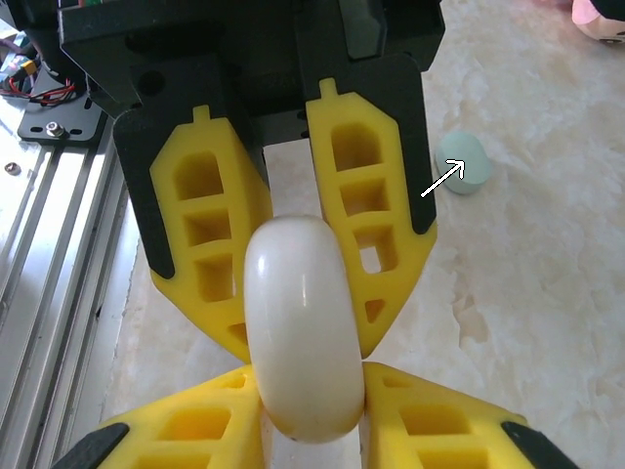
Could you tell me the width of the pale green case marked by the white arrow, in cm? about 4.6 cm
